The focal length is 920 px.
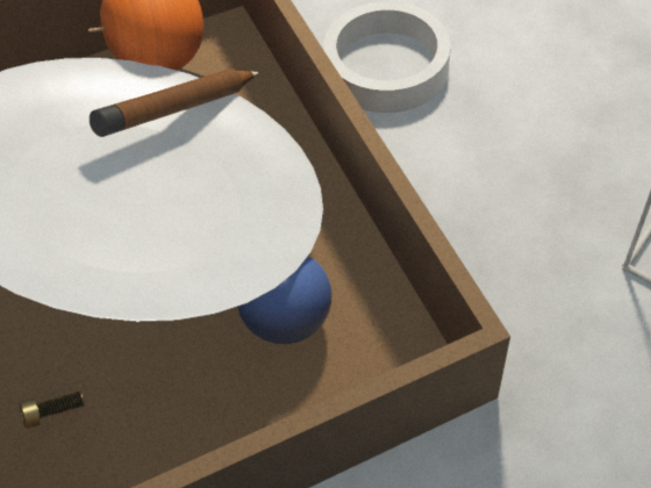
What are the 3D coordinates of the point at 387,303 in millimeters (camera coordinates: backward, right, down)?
(-582, 39, 38)

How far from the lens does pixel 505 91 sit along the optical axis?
68.4 centimetres

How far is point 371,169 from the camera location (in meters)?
0.573

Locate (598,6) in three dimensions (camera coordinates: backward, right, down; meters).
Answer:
(-0.731, 0.220, -0.192)

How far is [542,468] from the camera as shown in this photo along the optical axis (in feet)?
1.695

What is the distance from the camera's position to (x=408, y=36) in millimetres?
723

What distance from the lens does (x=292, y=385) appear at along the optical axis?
0.554 m

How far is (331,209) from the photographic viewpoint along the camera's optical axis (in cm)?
62.7

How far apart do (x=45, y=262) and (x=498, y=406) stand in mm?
267

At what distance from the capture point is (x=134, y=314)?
47.8cm

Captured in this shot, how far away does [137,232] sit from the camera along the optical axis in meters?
0.543

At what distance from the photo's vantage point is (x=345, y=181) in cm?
64.0

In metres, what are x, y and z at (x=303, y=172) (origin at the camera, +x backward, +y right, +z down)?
(-0.598, -0.014, -0.046)
